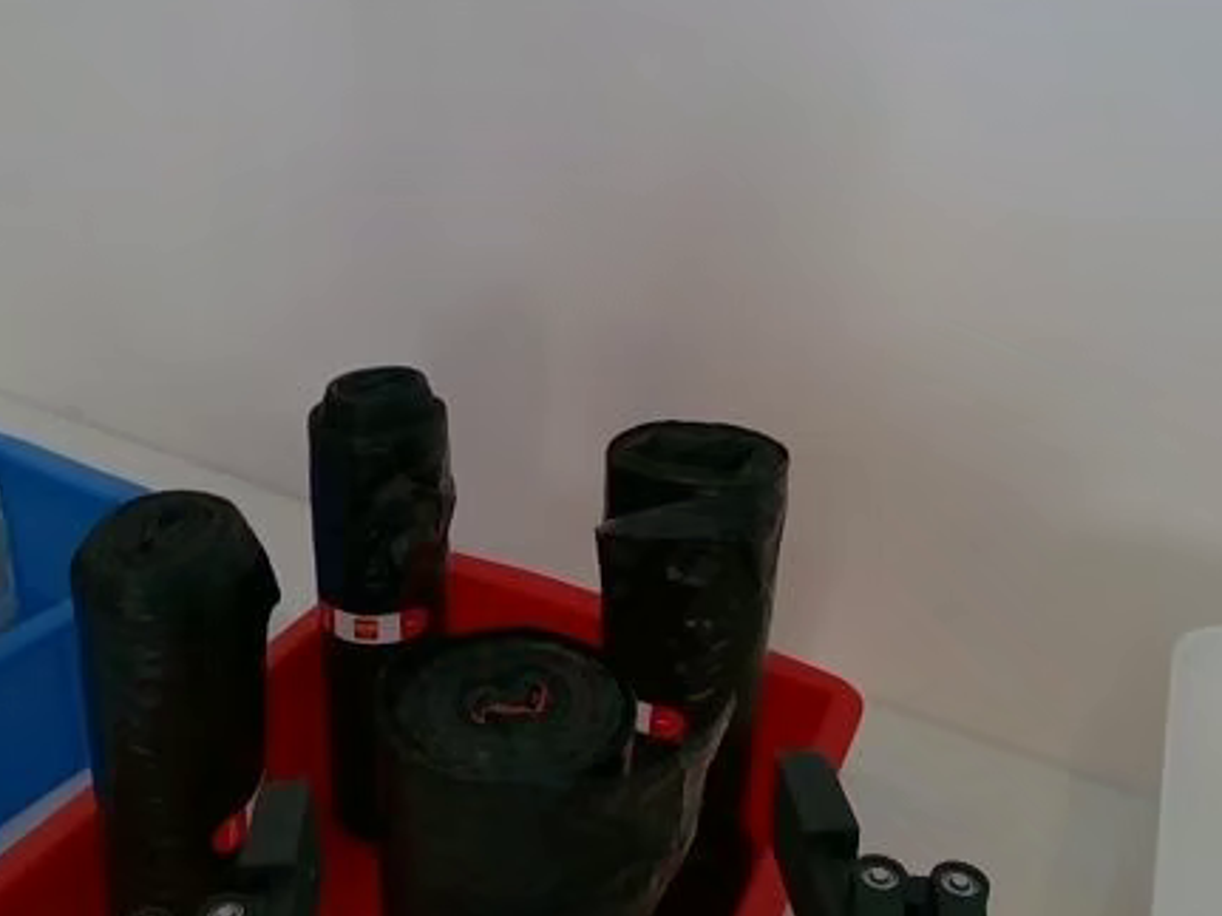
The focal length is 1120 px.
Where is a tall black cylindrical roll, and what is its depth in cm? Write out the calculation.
Pixel: (384, 486)
Edges: (322, 603), (443, 598)
Span in the image = sqrt((443 - 322)^2 + (603 - 598)^2) = 121 px
True span: about 3.6 cm
Depth = focal length * true span / span in the image = 1120 * 3.6 / 121 = 33.3 cm
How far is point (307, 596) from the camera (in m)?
0.512
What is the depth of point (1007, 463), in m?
0.396
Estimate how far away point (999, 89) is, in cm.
35.3
